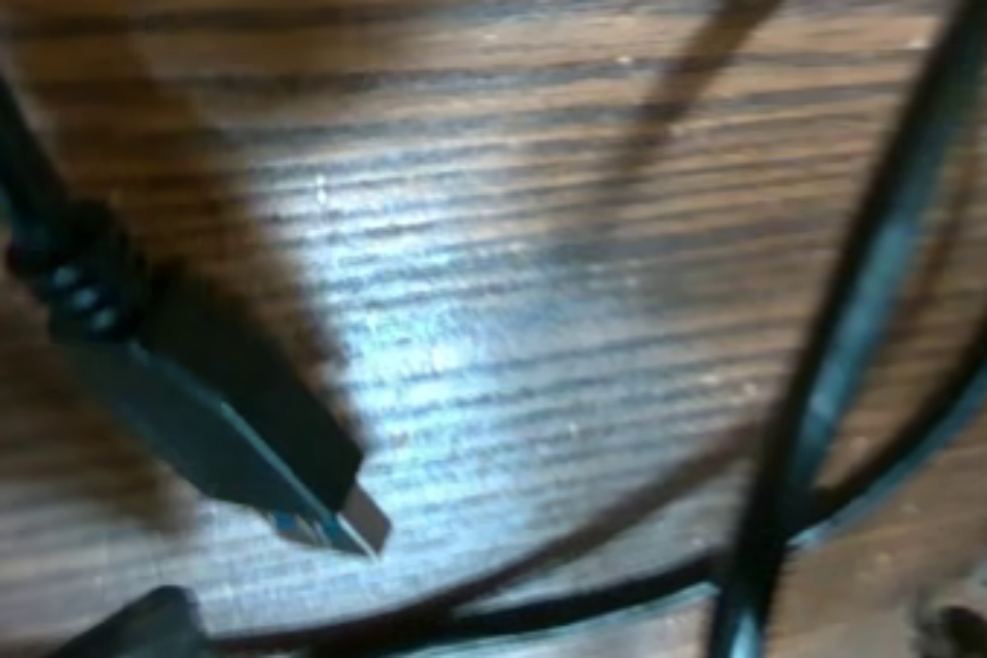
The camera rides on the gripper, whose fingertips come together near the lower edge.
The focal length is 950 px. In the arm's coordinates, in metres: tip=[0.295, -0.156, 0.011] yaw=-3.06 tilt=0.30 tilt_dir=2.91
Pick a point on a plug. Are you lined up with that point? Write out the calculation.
Plug: at (173, 356)
Where the gripper would land: (514, 501)
Offset right in the image ≈ -0.031 m
Offset up in the image ≈ 0.034 m
Image right, in the arm's axes = (cos(yaw), sin(yaw)) = (cos(-3.06), sin(-3.06)) = (-0.997, -0.082)
Image up, in the arm's axes = (-sin(yaw), cos(yaw)) = (0.082, -0.997)
Move = offset right · image right + offset up · image up = -0.031 · (-0.997, -0.082) + 0.034 · (0.082, -0.997) = (0.034, -0.031) m
New position = tip + move = (0.295, -0.156) + (0.034, -0.031) = (0.329, -0.187) m
Length of the move = √(0.034² + (-0.031)²) = 0.046 m
Lined up (within 0.02 m)? 0.046 ≥ 0.02, so no
